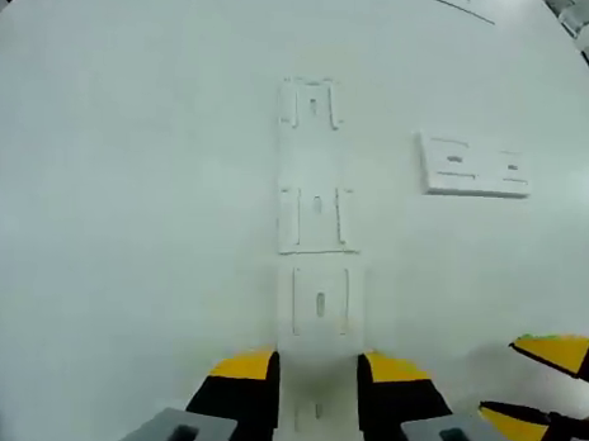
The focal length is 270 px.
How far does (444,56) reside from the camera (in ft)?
0.565

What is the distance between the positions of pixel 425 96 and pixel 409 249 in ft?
0.364

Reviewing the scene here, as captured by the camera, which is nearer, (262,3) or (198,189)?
(198,189)

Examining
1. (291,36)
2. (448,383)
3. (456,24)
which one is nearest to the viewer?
(448,383)

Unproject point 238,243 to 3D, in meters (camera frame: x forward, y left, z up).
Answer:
(0.137, 0.029, -0.012)

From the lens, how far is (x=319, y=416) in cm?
12.3

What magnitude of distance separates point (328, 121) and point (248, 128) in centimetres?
4.7

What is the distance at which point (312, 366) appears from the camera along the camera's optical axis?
12.8 centimetres

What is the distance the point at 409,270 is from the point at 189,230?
12.3cm

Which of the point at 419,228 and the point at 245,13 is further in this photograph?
the point at 245,13

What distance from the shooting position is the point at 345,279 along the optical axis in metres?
0.137

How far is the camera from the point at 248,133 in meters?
0.147

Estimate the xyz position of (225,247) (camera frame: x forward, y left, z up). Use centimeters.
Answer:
(13.6, 3.6, -1.4)

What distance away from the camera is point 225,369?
0.087m

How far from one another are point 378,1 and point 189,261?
26.6 centimetres

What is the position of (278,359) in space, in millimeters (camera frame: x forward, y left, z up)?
(107, 8, -61)

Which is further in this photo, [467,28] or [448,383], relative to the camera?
[467,28]

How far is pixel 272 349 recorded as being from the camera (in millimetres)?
128

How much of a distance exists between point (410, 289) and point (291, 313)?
0.223 ft

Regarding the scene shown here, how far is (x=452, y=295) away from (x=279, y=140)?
0.457ft

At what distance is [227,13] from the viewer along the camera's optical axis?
0.165 metres

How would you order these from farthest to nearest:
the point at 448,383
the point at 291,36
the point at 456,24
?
1. the point at 456,24
2. the point at 291,36
3. the point at 448,383

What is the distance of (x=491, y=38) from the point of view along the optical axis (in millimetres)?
190
